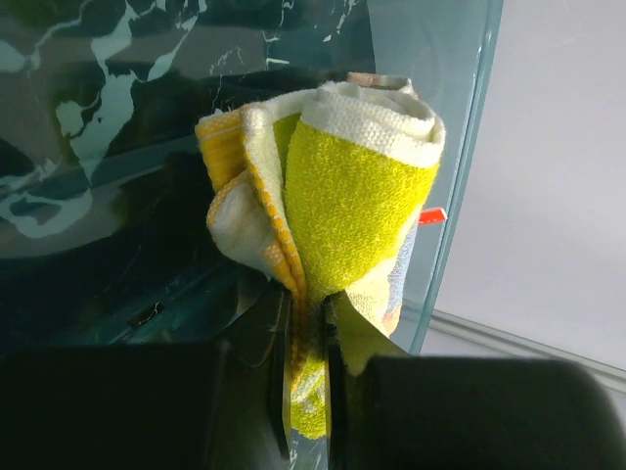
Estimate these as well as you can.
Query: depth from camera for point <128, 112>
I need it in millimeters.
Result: 108 mm
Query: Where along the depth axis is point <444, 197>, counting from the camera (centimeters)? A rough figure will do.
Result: 25 cm
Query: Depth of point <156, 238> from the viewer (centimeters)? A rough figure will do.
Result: 13 cm
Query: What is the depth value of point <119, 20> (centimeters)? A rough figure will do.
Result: 10 cm
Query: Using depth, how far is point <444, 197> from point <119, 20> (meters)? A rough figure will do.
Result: 0.21 m
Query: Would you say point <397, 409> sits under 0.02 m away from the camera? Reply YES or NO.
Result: NO
